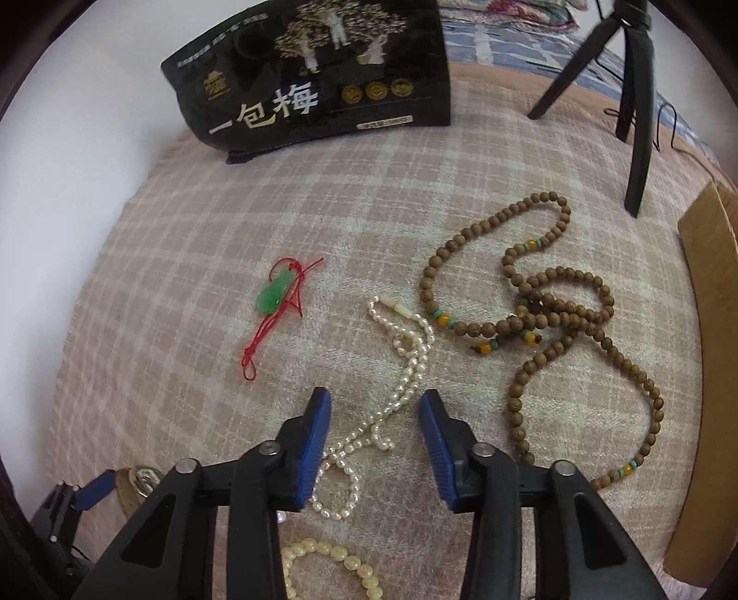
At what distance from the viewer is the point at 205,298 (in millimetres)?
171

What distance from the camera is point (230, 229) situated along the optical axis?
0.628 ft

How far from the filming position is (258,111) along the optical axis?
0.596 feet

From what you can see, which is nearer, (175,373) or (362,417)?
(362,417)

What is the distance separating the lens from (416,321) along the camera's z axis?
136 mm

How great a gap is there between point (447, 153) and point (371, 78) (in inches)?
3.32

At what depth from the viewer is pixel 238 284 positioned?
6.64 inches

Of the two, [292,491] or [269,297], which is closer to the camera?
[292,491]

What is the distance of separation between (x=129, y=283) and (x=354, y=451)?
267 millimetres

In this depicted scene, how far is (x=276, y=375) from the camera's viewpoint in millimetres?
141

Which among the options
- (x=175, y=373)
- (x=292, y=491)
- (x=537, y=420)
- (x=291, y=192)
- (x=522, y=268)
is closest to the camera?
(x=292, y=491)

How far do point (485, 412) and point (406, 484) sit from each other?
0.154ft

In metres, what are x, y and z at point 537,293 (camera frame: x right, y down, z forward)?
(0.080, -0.013, 0.120)

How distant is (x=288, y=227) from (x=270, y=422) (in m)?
0.123

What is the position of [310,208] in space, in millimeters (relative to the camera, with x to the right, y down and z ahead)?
(-41, -76, 180)

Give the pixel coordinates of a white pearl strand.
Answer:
(413,362)

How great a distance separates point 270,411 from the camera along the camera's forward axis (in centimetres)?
13.4

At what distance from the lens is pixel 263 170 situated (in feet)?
0.702
